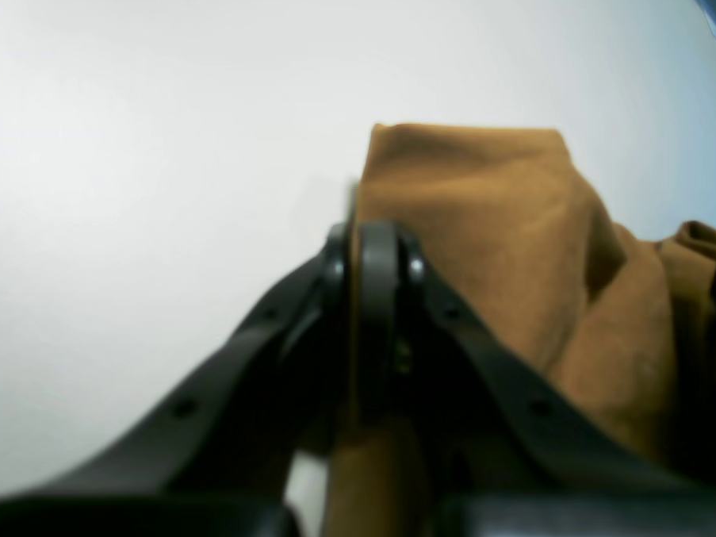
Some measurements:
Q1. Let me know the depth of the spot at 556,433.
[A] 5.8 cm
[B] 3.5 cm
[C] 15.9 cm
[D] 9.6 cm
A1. A

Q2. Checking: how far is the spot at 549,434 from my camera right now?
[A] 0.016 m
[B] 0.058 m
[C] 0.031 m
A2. B

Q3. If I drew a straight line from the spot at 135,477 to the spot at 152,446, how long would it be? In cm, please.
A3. 0.5 cm.

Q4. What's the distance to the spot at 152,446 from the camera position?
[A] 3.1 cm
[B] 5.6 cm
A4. B

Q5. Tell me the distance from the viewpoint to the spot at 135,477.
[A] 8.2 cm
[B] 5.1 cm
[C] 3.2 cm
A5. B

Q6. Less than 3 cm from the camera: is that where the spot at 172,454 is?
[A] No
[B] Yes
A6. A

